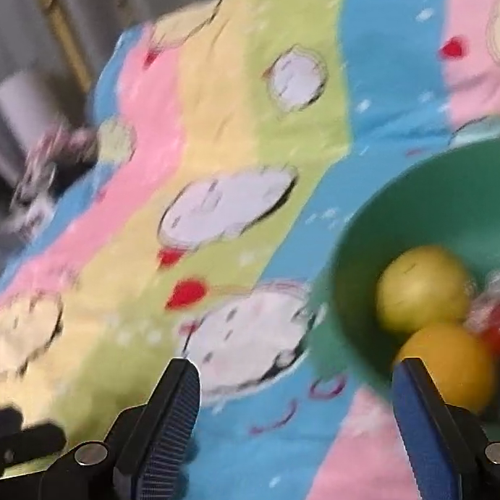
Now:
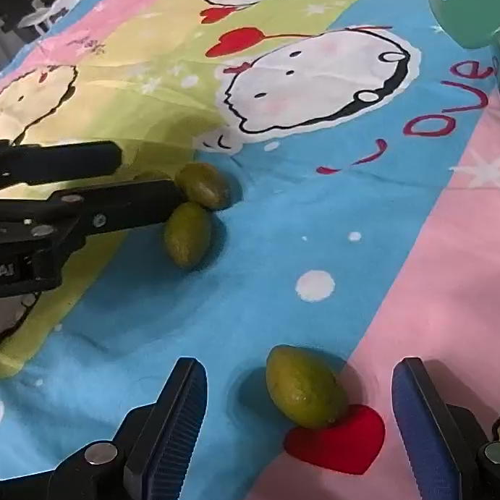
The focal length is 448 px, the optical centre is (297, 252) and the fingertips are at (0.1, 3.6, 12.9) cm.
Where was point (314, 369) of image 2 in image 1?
out of view
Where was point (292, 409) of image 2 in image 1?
out of view
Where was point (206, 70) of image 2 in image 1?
[166, 326]
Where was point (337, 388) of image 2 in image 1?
out of view
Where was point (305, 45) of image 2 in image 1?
[239, 304]
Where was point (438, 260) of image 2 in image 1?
[328, 495]
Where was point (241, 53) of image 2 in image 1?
[192, 308]
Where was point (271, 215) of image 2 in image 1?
[220, 468]
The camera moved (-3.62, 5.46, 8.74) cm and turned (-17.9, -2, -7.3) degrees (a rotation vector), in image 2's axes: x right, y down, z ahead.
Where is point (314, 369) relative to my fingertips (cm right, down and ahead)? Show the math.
Same point in image 1: out of view, so can't triangulate
Depth by eye ≈ 12.1 cm
Right of the camera = (x - centre x) * depth / focal length = (314 - 297) * 12.1 / 448 = 0.5 cm
Down from the camera = (y - centre y) * depth / focal length = (369 - 252) * 12.1 / 448 = 3.2 cm
Offset = (right, down, depth) - fingertips = (0.5, 3.2, 12.1) - (0.1, 3.6, 12.9) = (0.4, -0.4, -0.8) cm
Is that point where the fingertips would close? yes
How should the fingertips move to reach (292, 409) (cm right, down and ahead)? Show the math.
Same point in image 1: out of view, so can't triangulate
Depth by eye ≈ 11.6 cm
Right of the camera ≈ -0.1 cm
Down from the camera ≈ 4.3 cm
Offset = (right, down, depth) - fingertips = (-0.1, 4.3, 11.6) - (0.1, 3.6, 12.9) = (-0.2, 0.7, -1.3) cm
Is that point where the fingertips would close? yes
